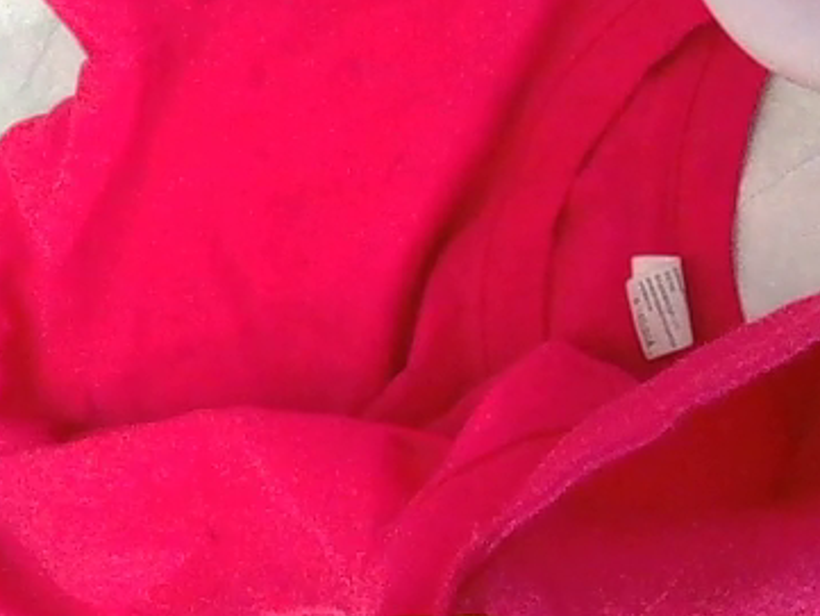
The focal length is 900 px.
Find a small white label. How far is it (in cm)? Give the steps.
Location: (659, 305)
Edge pixels: (630, 311), (686, 300)
Span in pixels = √((686 − 630)² + (311 − 300)²) = 57 px
True span ≈ 1.7 cm
Distance from the camera = focal length × true span ÷ span in pixels = 900 × 1.7 ÷ 57 = 26.8 cm
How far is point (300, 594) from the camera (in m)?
0.31
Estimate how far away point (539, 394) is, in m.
0.25
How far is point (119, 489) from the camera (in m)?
0.36
